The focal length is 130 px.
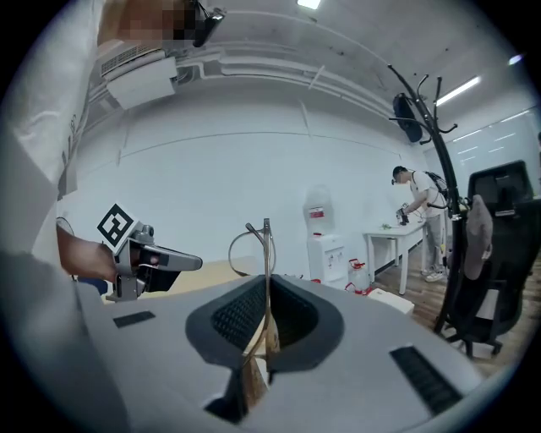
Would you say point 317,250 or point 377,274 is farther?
point 377,274

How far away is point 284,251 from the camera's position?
1.315 meters

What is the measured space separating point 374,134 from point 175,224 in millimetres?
3567

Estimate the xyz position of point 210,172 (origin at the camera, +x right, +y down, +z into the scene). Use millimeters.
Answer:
(-634, -438, 1246)

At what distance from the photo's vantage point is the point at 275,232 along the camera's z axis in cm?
131.6

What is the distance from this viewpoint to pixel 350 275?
1.132 m

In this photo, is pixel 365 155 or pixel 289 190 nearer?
pixel 289 190

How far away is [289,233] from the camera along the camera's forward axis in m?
1.345

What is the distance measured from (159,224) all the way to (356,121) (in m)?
3.388

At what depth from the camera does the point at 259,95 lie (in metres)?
1.464

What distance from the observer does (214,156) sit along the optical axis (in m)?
1.266

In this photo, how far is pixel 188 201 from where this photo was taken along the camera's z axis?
46.31 inches

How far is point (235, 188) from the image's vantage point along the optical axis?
128.1cm

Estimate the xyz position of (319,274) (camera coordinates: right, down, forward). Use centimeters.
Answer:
(49.4, 61.3, 116.5)

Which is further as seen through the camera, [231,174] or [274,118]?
[274,118]

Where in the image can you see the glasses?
[263,246]

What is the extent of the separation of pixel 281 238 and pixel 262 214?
316mm

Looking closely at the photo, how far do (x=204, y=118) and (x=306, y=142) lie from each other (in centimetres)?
134.7
